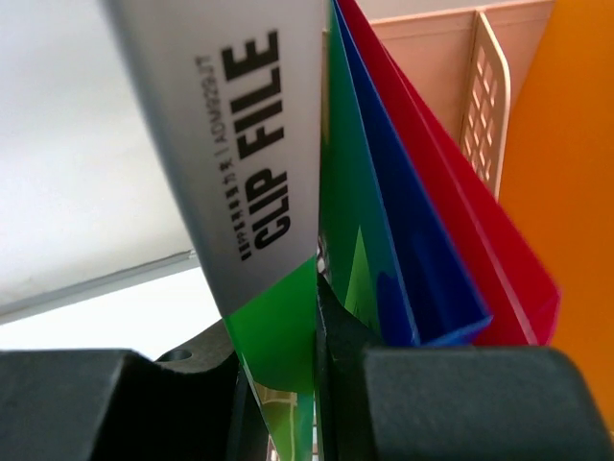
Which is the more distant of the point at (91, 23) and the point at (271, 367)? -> The point at (91, 23)
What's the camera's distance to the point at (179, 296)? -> ~48.3cm
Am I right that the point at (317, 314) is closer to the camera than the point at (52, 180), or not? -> Yes
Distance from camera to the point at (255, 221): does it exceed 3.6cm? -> Yes
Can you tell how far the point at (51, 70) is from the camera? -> ~33.7cm
